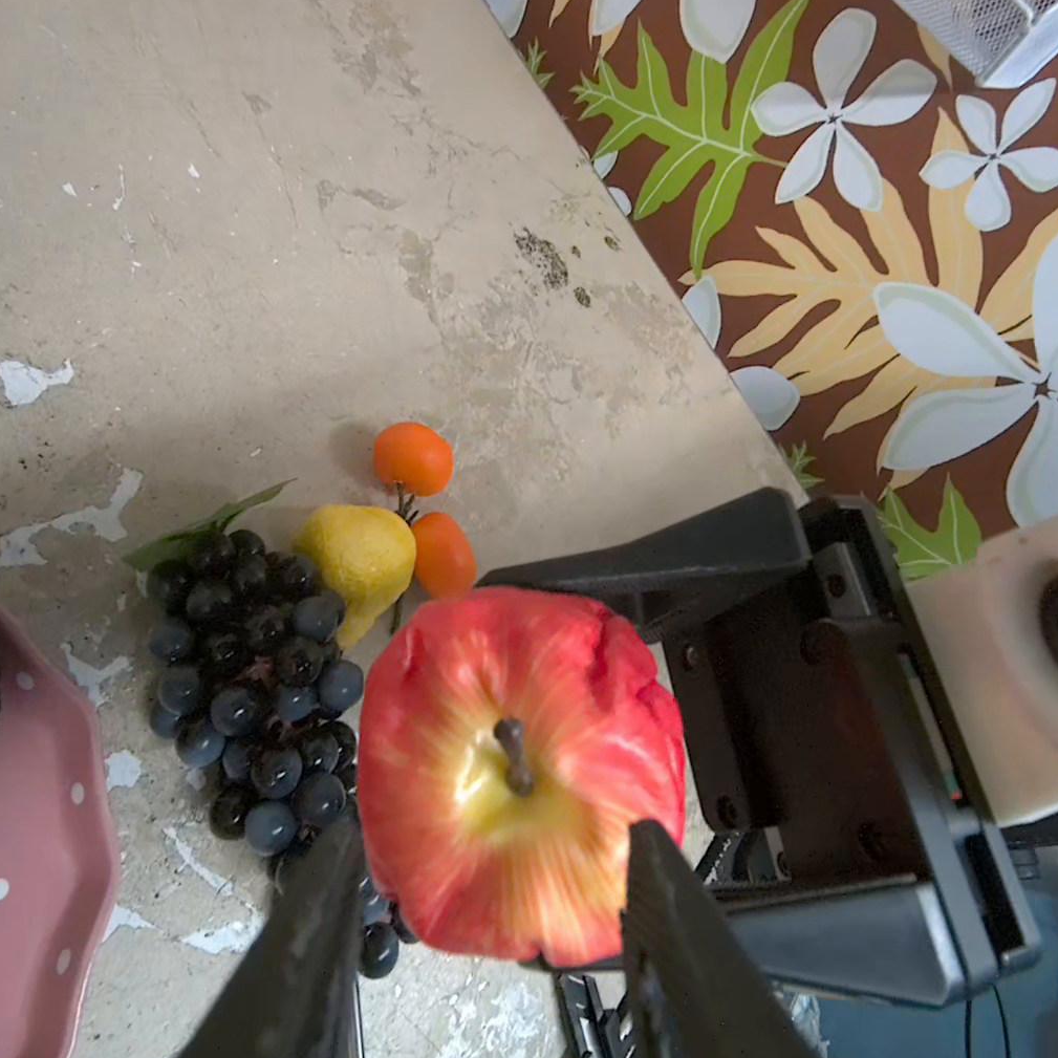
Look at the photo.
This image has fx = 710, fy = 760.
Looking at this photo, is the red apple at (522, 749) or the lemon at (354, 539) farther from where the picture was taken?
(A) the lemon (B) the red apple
A
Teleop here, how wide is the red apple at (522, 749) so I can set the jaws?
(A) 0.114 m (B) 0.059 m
B
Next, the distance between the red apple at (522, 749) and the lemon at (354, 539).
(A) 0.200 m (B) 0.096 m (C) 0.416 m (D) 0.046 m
A
